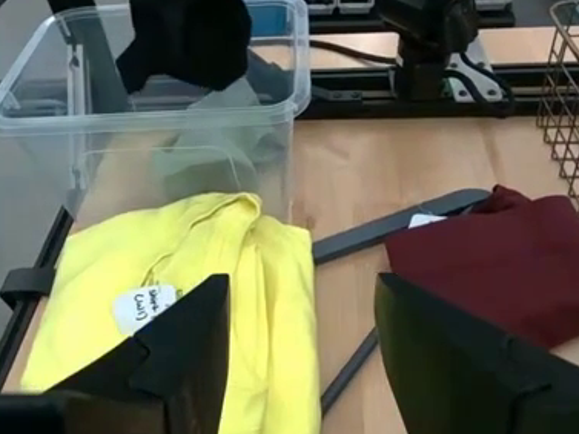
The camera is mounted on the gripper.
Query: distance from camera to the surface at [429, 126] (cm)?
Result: approximately 56.0 cm
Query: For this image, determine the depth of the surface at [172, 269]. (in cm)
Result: approximately 38.5 cm
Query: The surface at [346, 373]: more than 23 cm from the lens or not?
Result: yes
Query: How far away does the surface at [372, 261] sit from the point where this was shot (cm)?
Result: approximately 44.3 cm
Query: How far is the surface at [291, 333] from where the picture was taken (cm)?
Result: approximately 36.7 cm
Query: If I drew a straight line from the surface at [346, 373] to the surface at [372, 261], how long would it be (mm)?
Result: approximately 109 mm
